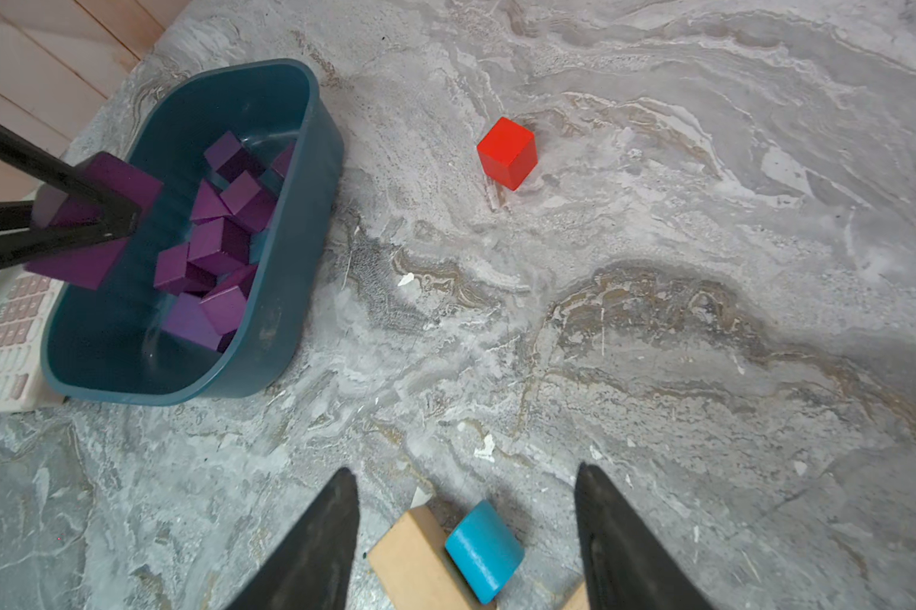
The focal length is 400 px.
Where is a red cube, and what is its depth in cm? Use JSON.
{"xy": [507, 153], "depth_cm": 27.1}
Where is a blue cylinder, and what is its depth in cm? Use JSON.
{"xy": [484, 550], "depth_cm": 19.0}
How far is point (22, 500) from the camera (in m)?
0.30
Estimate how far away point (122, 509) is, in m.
0.28
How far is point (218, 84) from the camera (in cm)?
34.4
